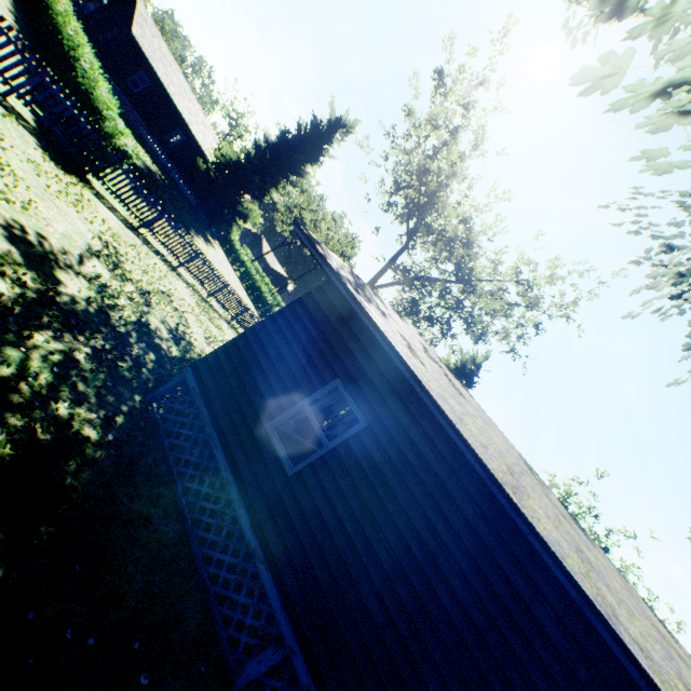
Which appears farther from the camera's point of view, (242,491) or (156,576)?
(242,491)

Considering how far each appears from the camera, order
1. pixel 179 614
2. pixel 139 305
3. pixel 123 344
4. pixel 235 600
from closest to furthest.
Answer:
pixel 179 614
pixel 235 600
pixel 123 344
pixel 139 305

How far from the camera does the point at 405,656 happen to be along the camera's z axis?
4543 mm

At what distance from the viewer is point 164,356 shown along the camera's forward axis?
909cm

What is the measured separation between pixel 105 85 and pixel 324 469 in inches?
737

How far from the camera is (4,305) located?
4988 millimetres

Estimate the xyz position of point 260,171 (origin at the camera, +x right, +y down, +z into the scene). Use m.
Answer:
(-8.98, -18.48, 36.62)

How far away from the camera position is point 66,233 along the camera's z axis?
26.5ft

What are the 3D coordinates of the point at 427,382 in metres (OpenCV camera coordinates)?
(1.19, 0.54, 5.04)

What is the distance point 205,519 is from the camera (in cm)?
589

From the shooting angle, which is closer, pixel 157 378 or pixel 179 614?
pixel 179 614

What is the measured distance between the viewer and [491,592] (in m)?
4.65

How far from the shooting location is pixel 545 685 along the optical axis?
4.17m

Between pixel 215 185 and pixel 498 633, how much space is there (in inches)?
1649

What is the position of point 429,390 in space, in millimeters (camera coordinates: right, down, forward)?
(1135, 608, 4688)

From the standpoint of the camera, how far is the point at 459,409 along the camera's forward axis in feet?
19.2

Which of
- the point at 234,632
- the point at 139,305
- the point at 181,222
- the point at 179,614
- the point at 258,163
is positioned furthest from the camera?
the point at 258,163

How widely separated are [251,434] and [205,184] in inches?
1419

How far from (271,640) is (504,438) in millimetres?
7203

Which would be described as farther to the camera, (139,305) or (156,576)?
(139,305)

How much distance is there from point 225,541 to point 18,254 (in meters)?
6.11

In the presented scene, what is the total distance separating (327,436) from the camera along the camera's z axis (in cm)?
1506

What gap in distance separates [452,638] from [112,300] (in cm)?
925
